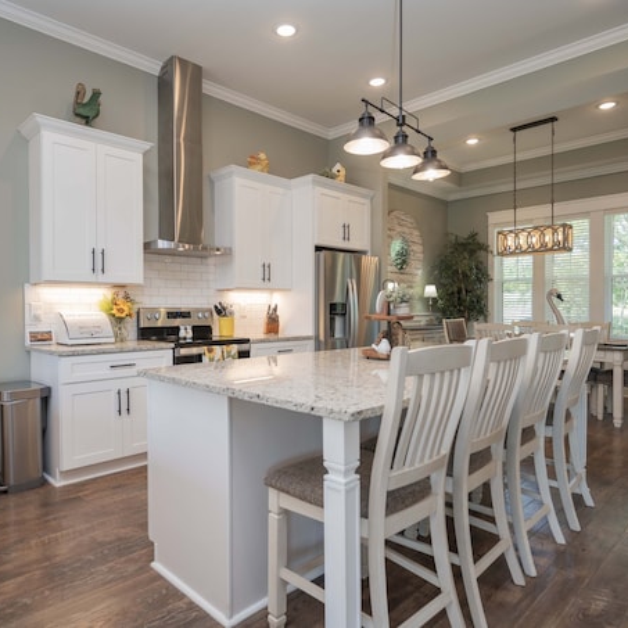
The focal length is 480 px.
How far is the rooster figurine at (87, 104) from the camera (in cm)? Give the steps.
Edge pixels: (84, 84), (84, 123)
Actual size ~ 29.4 cm
Size in the image = 123 - 84 = 39 px
Distance = focal length * actual size / size in the image = 480 * 29.4 / 39 = 361.8 cm
